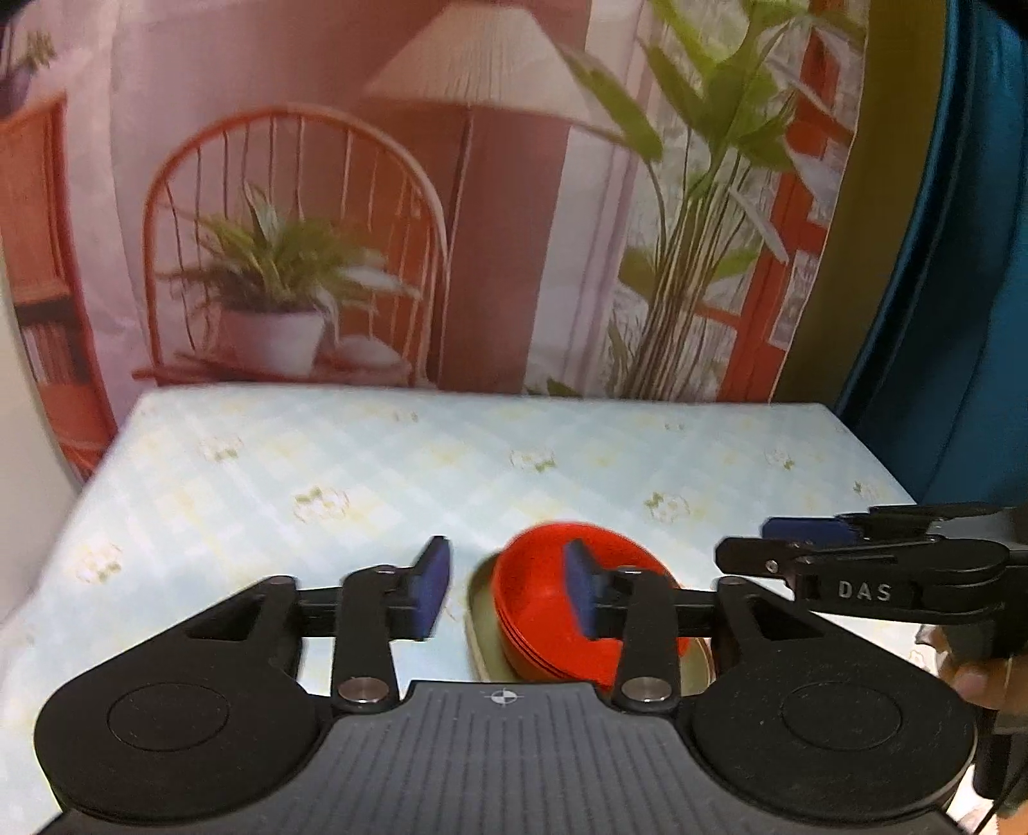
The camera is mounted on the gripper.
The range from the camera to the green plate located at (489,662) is 25.3 centimeters.
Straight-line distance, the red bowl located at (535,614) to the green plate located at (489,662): 4.2 centimeters.
